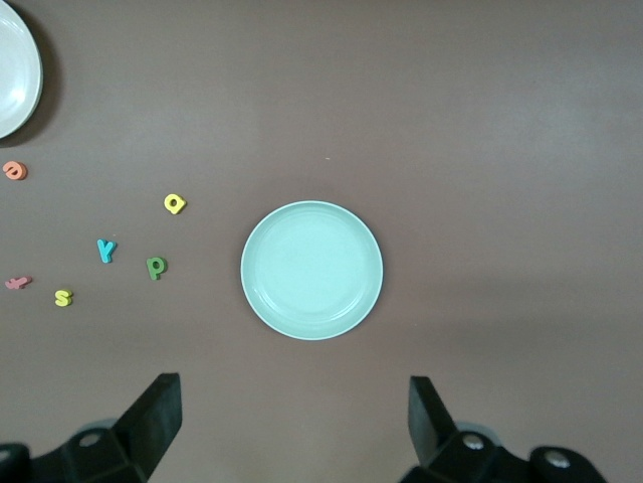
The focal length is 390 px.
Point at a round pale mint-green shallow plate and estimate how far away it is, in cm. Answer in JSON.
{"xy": [311, 261], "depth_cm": 56.2}
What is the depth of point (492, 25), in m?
0.517
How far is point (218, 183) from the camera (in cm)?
55.3
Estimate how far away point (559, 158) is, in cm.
53.9
